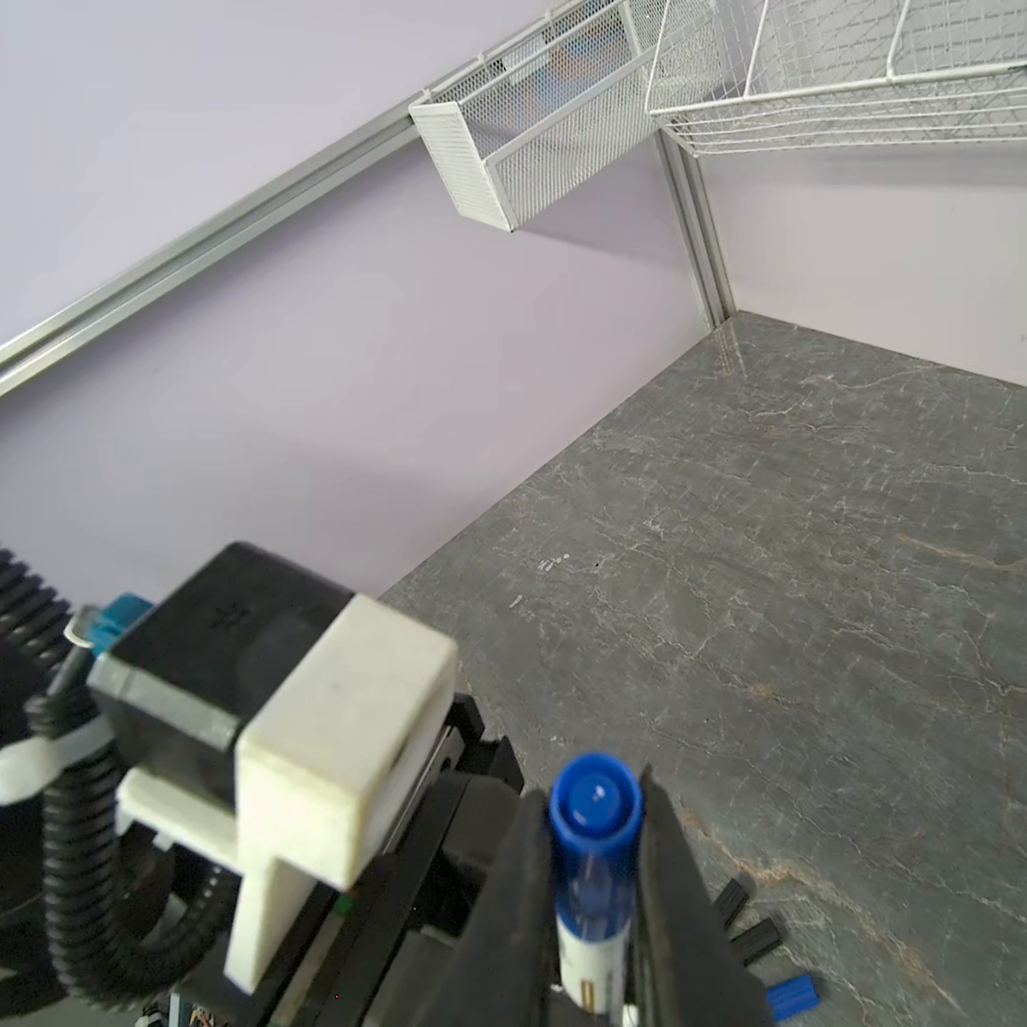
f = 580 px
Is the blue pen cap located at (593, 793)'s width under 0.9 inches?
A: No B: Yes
B
